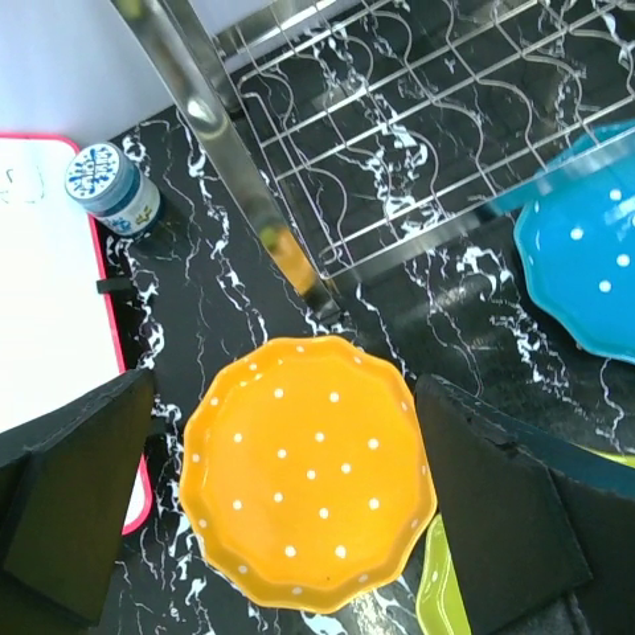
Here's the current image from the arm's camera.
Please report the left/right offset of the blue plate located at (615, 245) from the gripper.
right 23.5 cm

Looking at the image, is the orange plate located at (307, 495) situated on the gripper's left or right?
right

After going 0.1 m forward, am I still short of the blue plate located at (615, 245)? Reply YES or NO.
YES

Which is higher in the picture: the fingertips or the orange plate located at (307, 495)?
the fingertips

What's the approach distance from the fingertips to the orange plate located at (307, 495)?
roughly 6.7 cm

